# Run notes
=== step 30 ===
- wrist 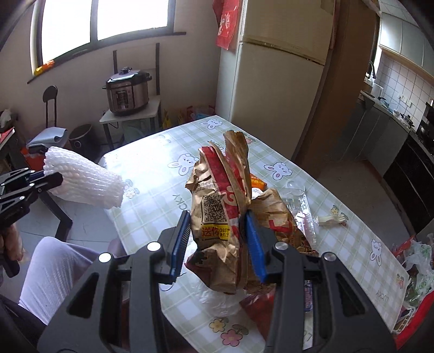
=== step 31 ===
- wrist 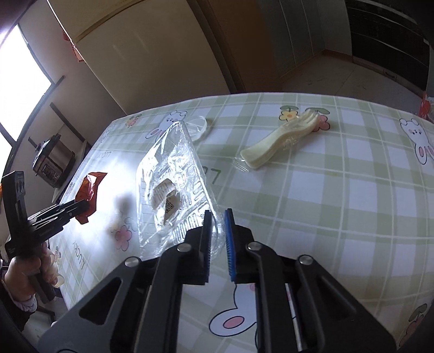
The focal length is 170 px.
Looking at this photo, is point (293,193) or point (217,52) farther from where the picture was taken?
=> point (217,52)
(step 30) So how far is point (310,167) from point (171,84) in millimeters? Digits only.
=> 1232
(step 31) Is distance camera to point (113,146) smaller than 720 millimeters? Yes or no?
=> Yes.
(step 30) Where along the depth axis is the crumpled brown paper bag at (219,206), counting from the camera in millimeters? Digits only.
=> 110
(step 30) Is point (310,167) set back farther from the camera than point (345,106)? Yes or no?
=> Yes.
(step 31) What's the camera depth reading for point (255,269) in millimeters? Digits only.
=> 67
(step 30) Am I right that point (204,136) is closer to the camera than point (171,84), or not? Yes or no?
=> Yes.
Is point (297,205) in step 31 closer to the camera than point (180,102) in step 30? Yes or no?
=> Yes.
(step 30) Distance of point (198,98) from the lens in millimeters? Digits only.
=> 1283
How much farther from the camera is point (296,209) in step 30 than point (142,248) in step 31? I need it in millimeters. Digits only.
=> 247
